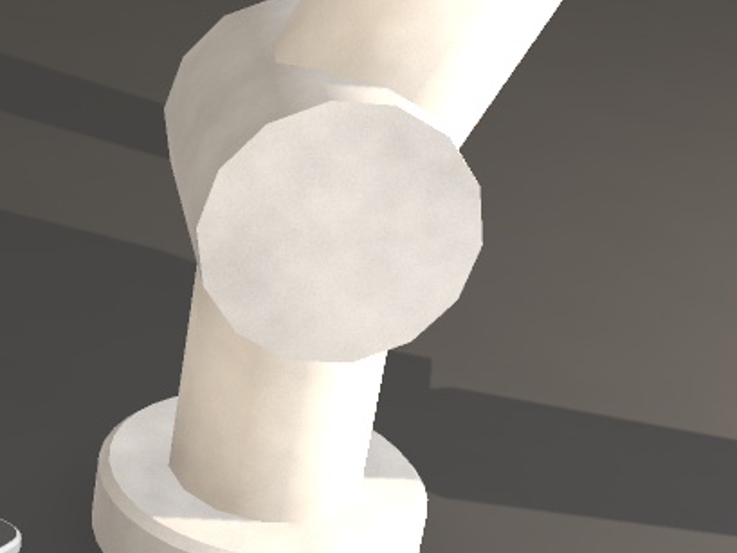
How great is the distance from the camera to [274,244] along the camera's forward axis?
2.318ft

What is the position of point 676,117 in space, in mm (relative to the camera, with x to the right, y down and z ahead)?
(218, -112, 1411)

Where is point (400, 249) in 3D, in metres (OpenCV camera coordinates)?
(0.012, -0.010, 0.717)

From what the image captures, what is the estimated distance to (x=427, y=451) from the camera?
3.034 ft

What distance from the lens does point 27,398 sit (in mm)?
905

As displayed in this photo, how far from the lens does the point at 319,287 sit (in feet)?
2.356

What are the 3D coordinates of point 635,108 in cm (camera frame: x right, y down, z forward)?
(18.9, -11.9, 141.5)

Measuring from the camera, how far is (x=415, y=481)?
829 millimetres

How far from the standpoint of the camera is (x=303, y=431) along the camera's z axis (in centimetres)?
76.5

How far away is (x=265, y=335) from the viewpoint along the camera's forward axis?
0.723m

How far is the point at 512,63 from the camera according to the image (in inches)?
28.57

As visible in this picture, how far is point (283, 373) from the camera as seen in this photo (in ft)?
2.466
